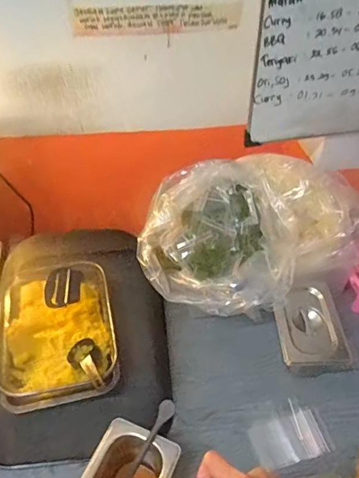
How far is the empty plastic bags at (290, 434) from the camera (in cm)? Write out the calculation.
Endpoints: (252, 448), (321, 418)
Real size ≈ 12.7 cm
Size in the image = √((321 − 252)² + (448 − 418)²) = 75 px
Focal length ≈ 440 px
Distance from the camera = focal length × real size ÷ size in the image = 440 × 12.7 ÷ 75 = 74.5 cm
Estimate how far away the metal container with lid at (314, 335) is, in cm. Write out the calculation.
Endpoints: (295, 288), (323, 373)
Real size ≈ 16.7 cm
Size in the image = √((323 − 295)² + (373 − 288)²) = 89 px
Distance from the camera = focal length × real size ÷ size in the image = 440 × 16.7 ÷ 89 = 82.6 cm
